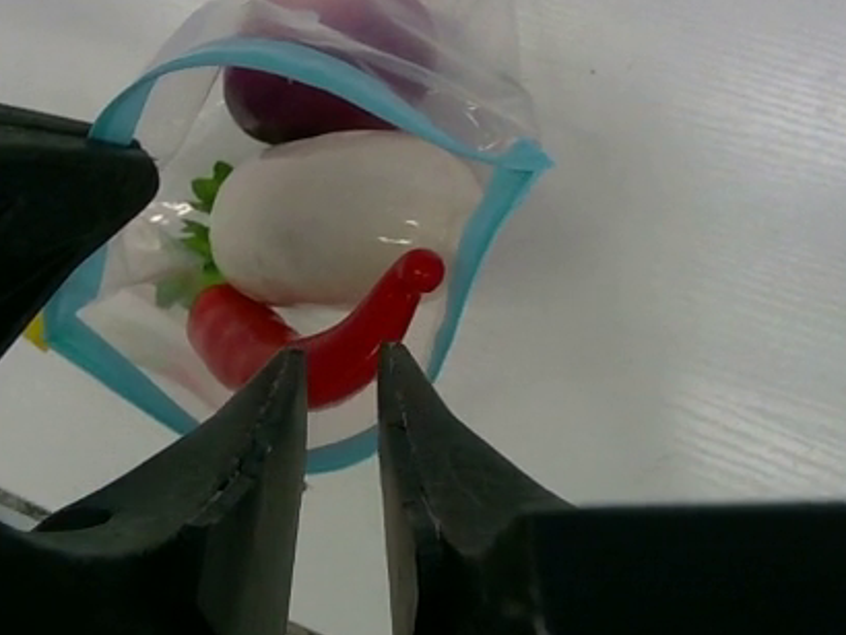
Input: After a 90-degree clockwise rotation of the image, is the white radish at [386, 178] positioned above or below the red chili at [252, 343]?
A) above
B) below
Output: B
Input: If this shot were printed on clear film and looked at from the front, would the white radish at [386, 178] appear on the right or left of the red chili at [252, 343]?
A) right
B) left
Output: A
